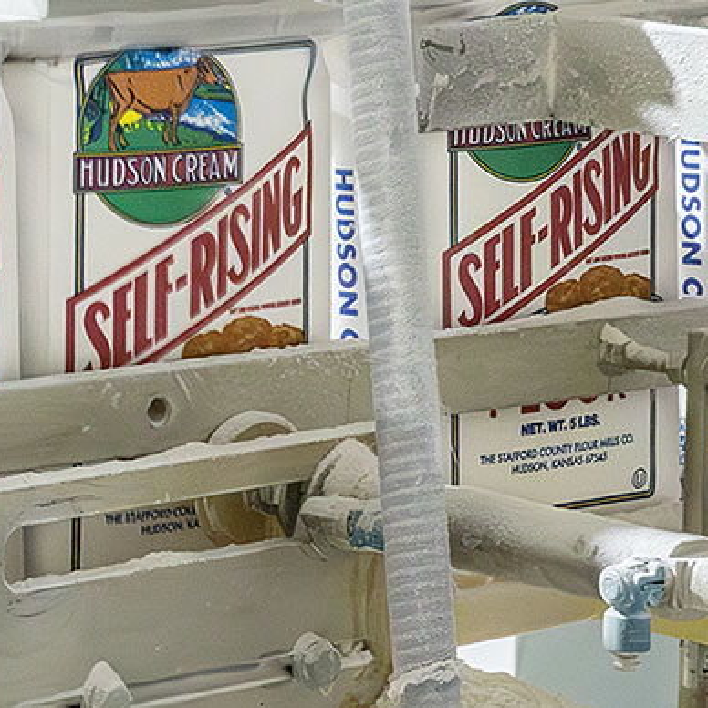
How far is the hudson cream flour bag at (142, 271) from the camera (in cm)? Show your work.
Endpoints: (165, 47), (195, 548)
Physical size ≈ 21.0 cm
Size in the image = √((195 − 165)² + (548 − 47)²) = 502 px
Focal length ≈ 6320 px
Depth = focal length × physical size ÷ size in the image = 6320 × 21.0 ÷ 502 = 264.4 cm
